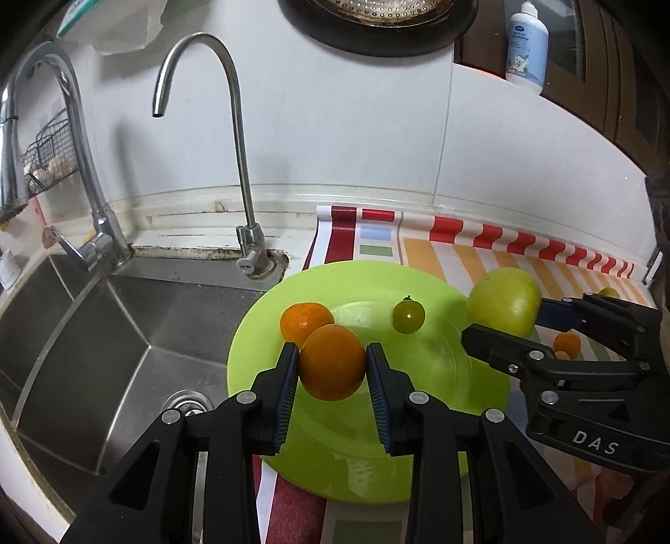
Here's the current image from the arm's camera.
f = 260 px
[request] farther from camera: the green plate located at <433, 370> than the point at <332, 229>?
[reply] No.
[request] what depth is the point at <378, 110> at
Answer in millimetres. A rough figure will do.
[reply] 250 mm.
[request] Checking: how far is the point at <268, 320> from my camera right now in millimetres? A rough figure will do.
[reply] 207 mm.
